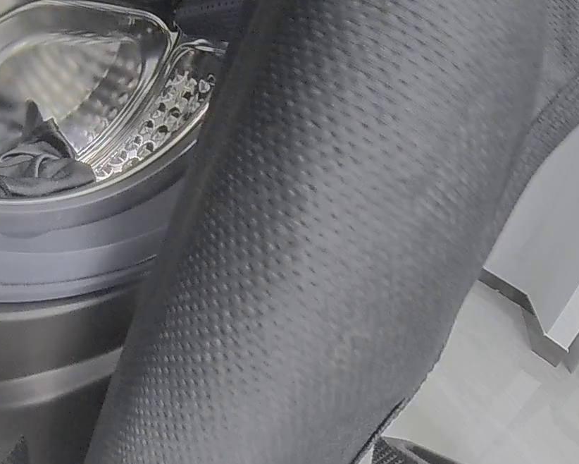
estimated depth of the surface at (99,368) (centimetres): 19
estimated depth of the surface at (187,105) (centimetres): 43
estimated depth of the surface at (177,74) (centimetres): 44
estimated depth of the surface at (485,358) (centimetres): 120
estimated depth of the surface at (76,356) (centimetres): 18
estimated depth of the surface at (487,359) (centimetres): 121
